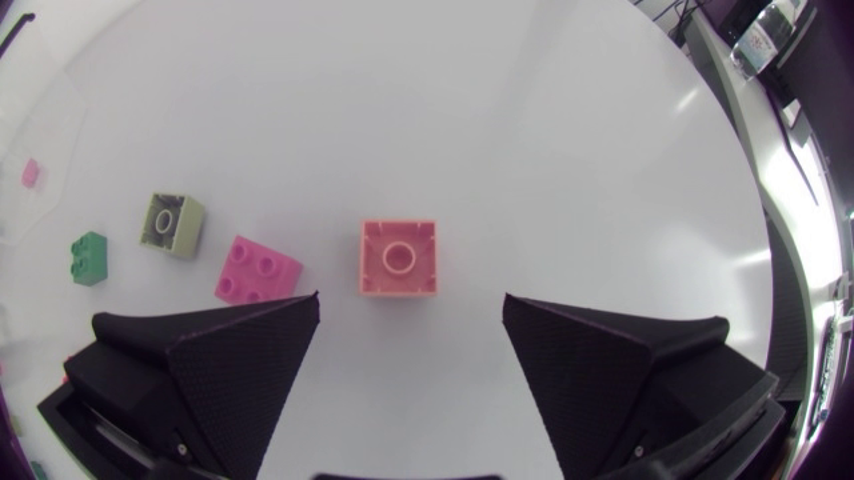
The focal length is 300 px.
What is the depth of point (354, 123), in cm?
16.4
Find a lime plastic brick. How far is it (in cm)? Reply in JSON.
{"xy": [176, 212], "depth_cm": 12.6}
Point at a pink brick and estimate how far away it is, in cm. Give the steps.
Location: (398, 240)
Edge pixels: (398, 220), (398, 296)
Apparent size = 296 - 220 = 76 px
Real size ~ 3.1 cm
Distance from the camera = focal length * real size / apparent size = 300 * 3.1 / 76 = 12.2 cm
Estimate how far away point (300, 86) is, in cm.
17.2
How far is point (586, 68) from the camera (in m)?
0.193
